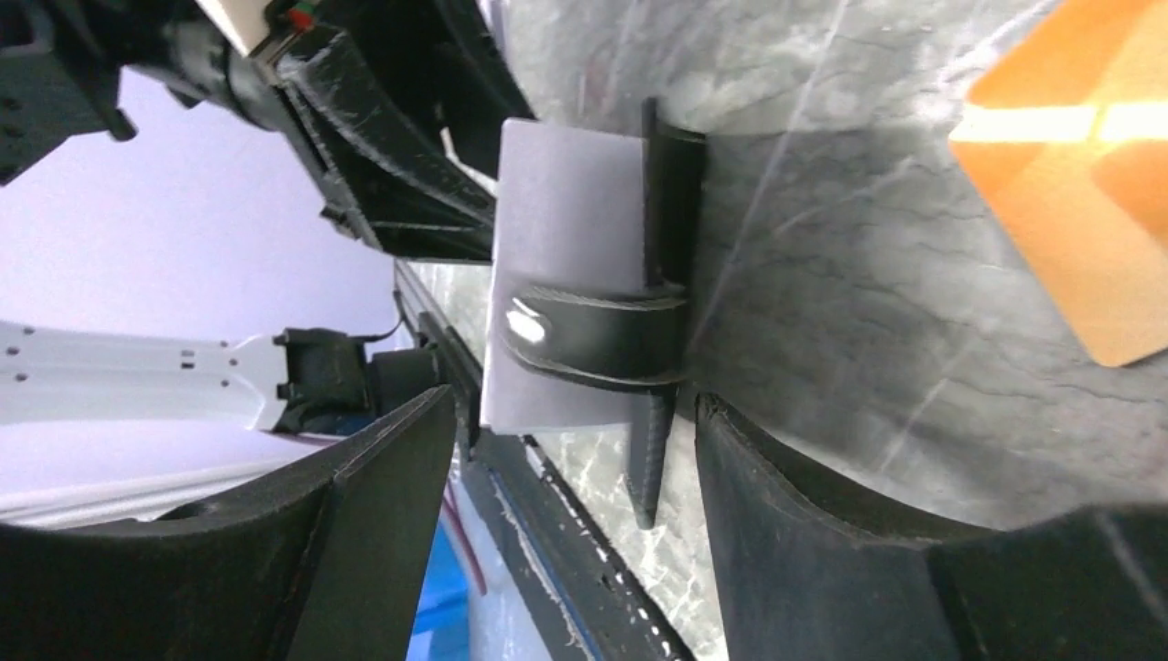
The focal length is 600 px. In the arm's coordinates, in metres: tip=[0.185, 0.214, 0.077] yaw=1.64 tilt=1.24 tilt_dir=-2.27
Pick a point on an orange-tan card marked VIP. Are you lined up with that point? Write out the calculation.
Orange-tan card marked VIP: pixel (1059, 137)
Going straight down, the gripper lands at: (781, 375)
Offset right in the picture ~ 0.069 m
Offset up in the picture ~ 0.059 m
Picture right, in the arm's axes = (cos(yaw), sin(yaw)) = (cos(1.64), sin(1.64)) = (-0.069, 0.998)
Picture up, in the arm's axes = (-sin(yaw), cos(yaw)) = (-0.998, -0.069)
Move = offset right * picture right + offset up * picture up = 0.069 * (-0.069, 0.998) + 0.059 * (-0.998, -0.069) = (-0.064, 0.065) m
Goal = tip + move = (0.185, 0.214) + (-0.064, 0.065) = (0.121, 0.279) m
Distance to move = sqrt((-0.064)**2 + 0.065**2) = 0.091 m
Lined up (within 0.02 m)? 0.091 >= 0.02, so no
